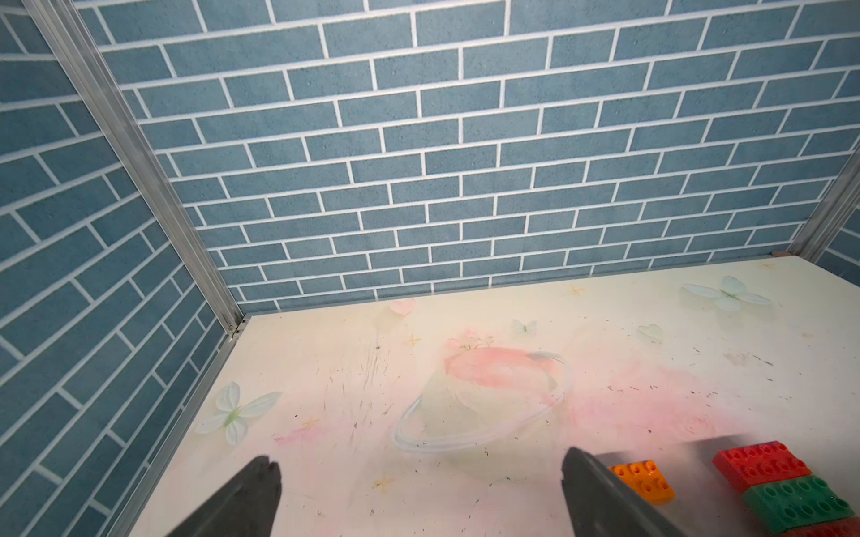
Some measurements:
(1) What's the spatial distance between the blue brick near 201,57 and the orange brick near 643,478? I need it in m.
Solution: I'd say 0.703 meters.
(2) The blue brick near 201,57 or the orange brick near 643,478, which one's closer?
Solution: The orange brick.
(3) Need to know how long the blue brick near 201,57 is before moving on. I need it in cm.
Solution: I make the blue brick near 201,57 about 20.0 centimeters.
